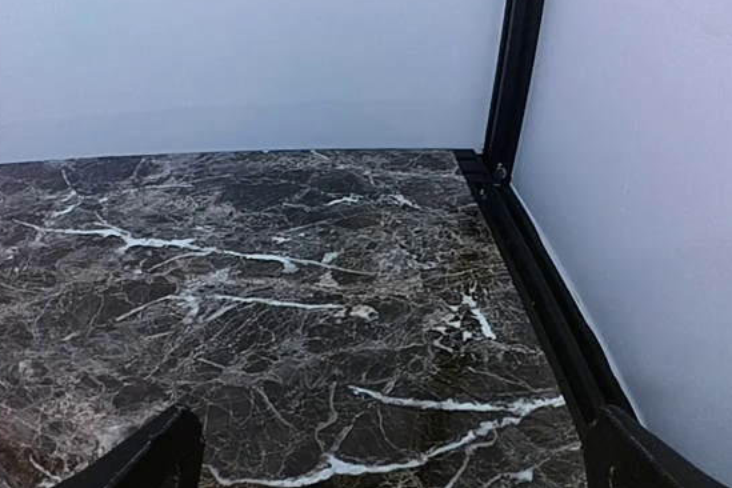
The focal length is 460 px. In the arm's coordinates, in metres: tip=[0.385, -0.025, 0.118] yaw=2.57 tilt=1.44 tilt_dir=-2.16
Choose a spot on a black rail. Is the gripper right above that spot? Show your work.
Black rail: at (540, 286)
Spot straight below the gripper: below the image
Gap right in the image: about 0.116 m
Gap up in the image: about 0.189 m
Image right, in the arm's axes = (cos(yaw), sin(yaw)) = (cos(2.57), sin(2.57)) = (-0.841, 0.541)
Image up, in the arm's axes = (-sin(yaw), cos(yaw)) = (-0.541, -0.841)
Move = gap right * image right + gap up * image up = 0.116 * (-0.841, 0.541) + 0.189 * (-0.541, -0.841) = (-0.200, -0.096) m
Goal = tip + move = (0.385, -0.025) + (-0.200, -0.096) = (0.185, -0.121) m
Distance to move = sqrt((-0.200)^2 + (-0.096)^2) = 0.222 m
Lined up (within 0.02 m)? 0.222 >= 0.02, so no
